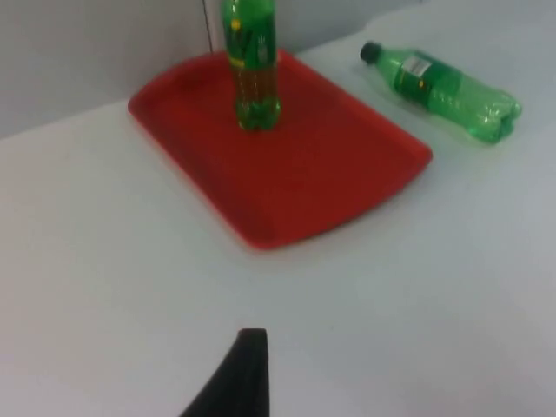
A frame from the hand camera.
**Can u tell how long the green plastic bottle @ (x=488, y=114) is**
About 0.235m, I think.

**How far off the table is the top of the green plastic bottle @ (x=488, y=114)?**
It reaches 0.060m.

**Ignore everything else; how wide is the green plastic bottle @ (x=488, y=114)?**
0.058m

